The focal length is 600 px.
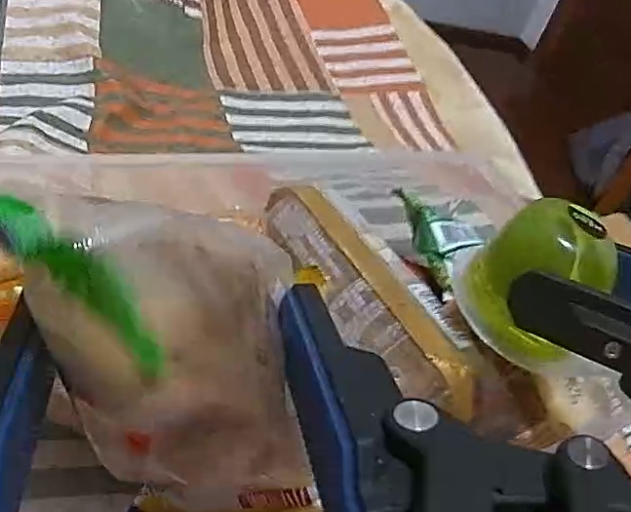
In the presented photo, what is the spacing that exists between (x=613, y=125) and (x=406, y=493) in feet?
6.159

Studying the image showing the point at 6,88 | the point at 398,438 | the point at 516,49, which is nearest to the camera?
the point at 398,438

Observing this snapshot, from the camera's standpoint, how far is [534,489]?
0.260 ft

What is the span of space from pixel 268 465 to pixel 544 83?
2.413 meters

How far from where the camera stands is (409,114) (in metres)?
0.566

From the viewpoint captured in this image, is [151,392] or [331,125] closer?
[151,392]

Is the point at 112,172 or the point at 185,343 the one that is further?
the point at 112,172

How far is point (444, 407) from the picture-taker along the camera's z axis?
0.177 m

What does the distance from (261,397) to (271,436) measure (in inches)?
0.41

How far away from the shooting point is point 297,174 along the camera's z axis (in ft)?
0.821

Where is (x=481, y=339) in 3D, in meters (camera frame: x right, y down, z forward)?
(0.055, 0.028, 0.190)

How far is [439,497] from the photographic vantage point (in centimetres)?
7.2

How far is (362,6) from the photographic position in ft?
2.101

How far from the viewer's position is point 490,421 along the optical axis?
187 millimetres

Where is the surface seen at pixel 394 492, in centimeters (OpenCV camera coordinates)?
(1.2, 3.2, 7.8)

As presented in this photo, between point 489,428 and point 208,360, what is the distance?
0.113 metres

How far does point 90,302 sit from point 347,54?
546 millimetres

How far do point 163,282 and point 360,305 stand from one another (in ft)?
0.340

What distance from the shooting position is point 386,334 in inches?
7.65

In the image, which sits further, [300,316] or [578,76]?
[578,76]

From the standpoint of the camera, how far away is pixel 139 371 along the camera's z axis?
0.349 feet

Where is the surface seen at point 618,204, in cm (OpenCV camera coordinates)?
(76.5, -9.3, 136.1)

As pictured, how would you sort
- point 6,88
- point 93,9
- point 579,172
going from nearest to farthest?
point 6,88
point 93,9
point 579,172
